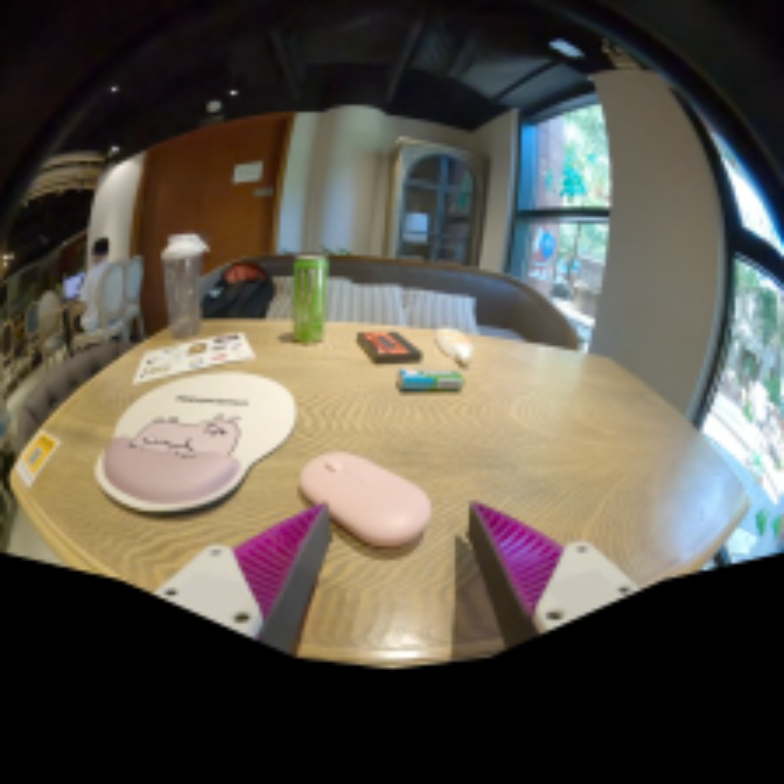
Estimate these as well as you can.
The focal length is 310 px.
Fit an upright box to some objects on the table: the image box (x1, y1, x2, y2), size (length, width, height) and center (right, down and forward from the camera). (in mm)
pink computer mouse: [301, 452, 430, 546]; [95, 53, 24]; [-21, 77, 208] mm

